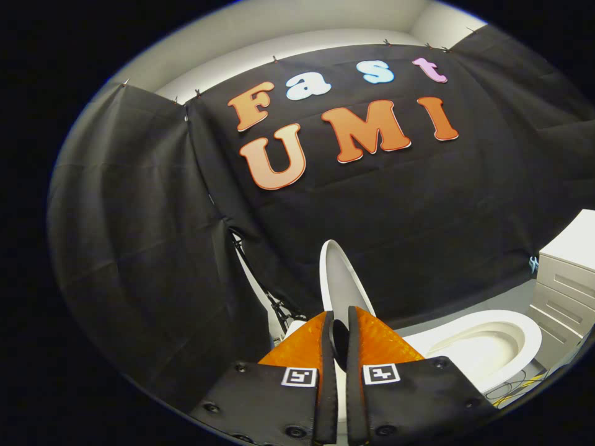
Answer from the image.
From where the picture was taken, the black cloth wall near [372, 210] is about ninety-seven centimetres away.
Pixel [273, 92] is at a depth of ninety-eight centimetres.
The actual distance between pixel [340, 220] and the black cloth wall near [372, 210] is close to seventeen centimetres.
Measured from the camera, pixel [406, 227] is ninety-four centimetres away.
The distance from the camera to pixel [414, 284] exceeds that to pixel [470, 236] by sixteen centimetres.
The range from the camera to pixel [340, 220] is one hundred three centimetres.
